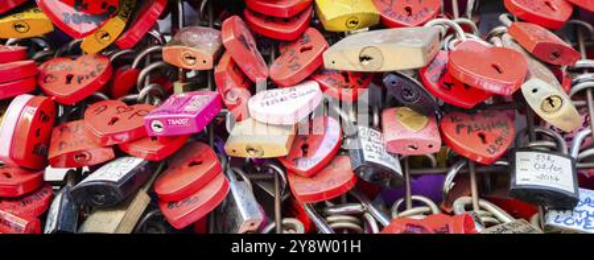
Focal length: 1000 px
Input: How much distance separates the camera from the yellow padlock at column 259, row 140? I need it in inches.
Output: 20.7 in
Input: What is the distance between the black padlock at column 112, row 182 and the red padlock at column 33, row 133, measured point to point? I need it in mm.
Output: 57 mm
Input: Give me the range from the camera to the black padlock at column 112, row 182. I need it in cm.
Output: 52.2 cm
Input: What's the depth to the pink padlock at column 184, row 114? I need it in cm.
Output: 52.0 cm
